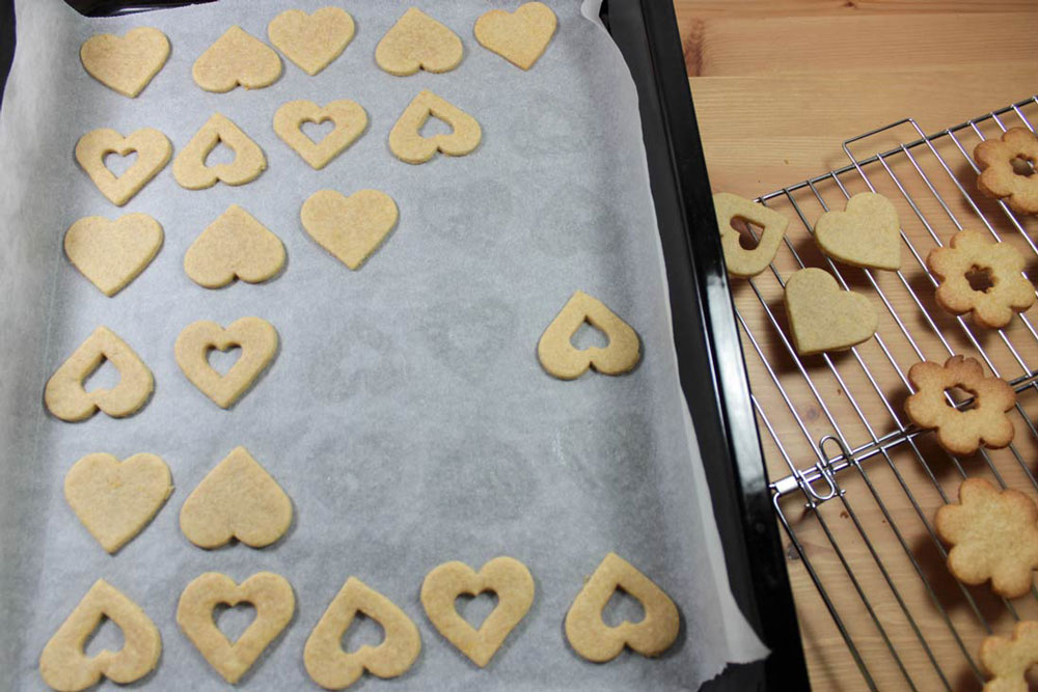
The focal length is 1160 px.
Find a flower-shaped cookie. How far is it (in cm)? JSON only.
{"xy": [957, 420], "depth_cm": 57.7}
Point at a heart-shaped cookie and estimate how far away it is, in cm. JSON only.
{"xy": [233, 594], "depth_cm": 53.7}
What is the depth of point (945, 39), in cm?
73.9
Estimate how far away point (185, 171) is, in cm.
63.0
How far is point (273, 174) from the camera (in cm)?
63.5
